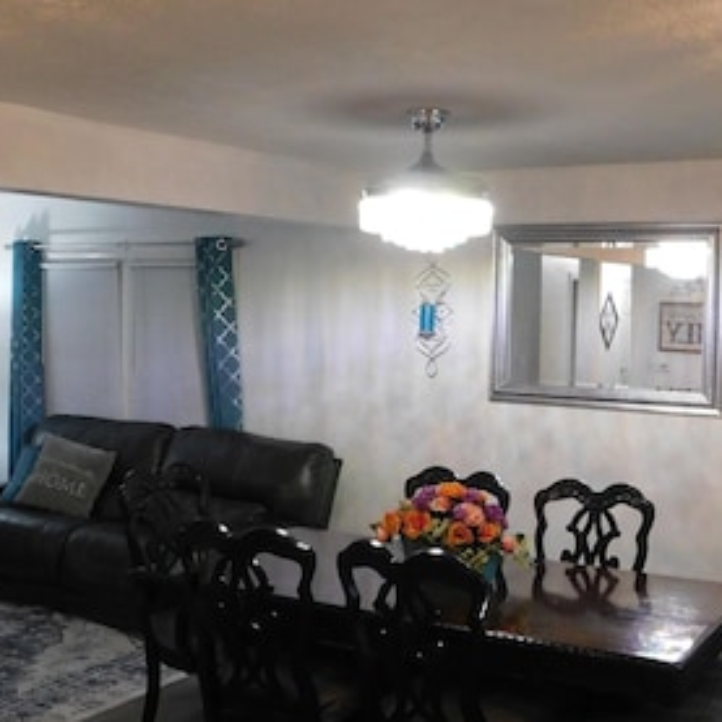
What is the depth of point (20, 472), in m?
6.64
